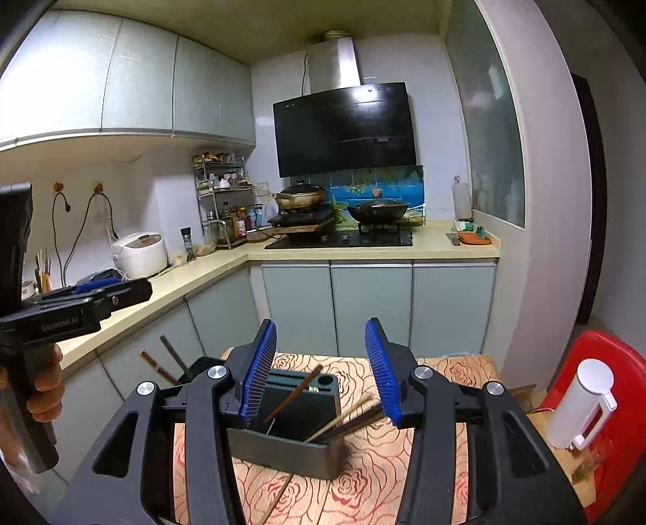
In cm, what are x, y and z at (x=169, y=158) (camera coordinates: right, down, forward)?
(-84.8, -59.7, 111.1)

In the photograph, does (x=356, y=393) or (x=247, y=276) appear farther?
(x=247, y=276)

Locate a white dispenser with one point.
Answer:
(582, 408)

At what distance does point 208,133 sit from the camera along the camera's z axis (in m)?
1.159

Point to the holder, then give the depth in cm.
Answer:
[291, 448], 23.6 cm

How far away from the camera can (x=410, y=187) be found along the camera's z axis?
139.2cm

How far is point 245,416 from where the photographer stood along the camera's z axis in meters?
0.064

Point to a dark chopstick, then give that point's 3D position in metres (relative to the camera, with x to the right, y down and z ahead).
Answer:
(296,391), at (-0.025, 0.133, 0.237)

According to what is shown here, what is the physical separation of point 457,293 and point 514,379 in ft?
1.539

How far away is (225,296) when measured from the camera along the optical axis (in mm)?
1093

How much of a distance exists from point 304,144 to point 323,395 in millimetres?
1450

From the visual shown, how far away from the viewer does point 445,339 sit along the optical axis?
103.9 centimetres

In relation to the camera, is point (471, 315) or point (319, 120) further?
point (319, 120)

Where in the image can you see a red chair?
[618, 364]

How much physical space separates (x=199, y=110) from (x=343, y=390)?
4.764 feet

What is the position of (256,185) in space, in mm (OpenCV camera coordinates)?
(-466, -573, 1699)

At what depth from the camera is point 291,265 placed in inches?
46.29

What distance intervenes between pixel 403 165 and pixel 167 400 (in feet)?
4.723

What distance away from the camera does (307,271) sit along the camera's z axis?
45.55 inches

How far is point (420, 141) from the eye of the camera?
128.2cm
